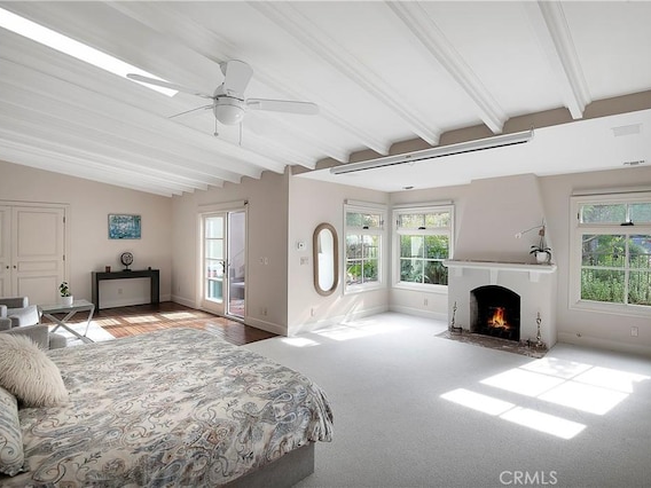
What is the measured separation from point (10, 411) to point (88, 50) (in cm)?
239

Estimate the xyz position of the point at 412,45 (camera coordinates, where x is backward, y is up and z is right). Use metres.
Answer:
(-2.23, 1.24, 0.54)

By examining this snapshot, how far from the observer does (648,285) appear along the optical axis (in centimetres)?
429

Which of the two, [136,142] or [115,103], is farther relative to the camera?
[136,142]

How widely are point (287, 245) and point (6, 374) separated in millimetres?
3676

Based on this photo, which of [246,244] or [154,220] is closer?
[246,244]

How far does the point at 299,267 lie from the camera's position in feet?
17.6

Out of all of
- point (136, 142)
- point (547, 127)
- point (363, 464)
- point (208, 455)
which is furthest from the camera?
point (136, 142)

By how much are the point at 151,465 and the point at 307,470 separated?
3.30ft

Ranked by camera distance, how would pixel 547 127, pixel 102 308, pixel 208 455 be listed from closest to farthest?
pixel 208 455 < pixel 547 127 < pixel 102 308

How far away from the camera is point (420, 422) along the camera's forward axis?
2.71 metres

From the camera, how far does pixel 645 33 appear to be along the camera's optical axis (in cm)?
194

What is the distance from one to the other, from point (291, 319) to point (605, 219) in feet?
14.5

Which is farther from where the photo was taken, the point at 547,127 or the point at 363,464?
the point at 547,127

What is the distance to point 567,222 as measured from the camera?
15.6 ft

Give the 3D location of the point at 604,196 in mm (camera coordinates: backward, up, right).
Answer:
(-4463, 605, 3558)

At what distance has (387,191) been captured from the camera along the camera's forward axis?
6.85 metres

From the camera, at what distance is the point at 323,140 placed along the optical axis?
406cm

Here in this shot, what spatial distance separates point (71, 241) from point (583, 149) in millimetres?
8288

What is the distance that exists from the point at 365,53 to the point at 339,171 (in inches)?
89.8

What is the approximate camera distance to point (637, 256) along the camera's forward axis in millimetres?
4344

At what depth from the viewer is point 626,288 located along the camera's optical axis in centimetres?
441

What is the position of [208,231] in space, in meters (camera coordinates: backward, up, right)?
(-7.17, 0.24, -2.32)
